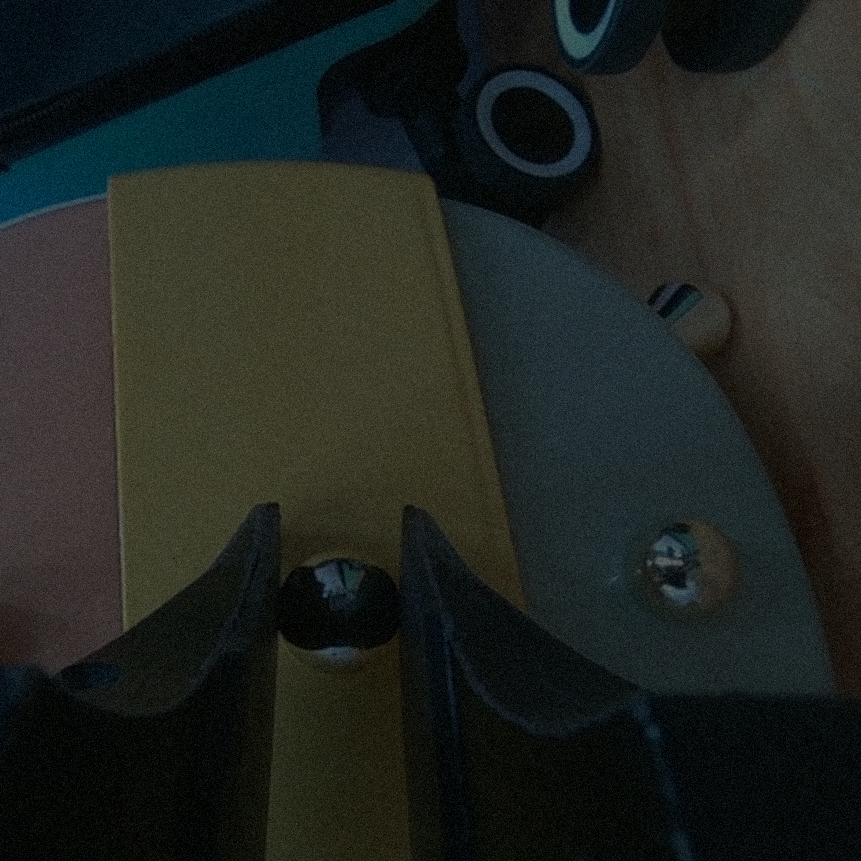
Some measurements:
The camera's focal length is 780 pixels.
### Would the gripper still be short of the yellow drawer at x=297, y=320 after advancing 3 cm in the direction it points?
yep

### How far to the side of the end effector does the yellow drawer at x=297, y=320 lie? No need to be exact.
For the yellow drawer at x=297, y=320: 1 cm to the left.

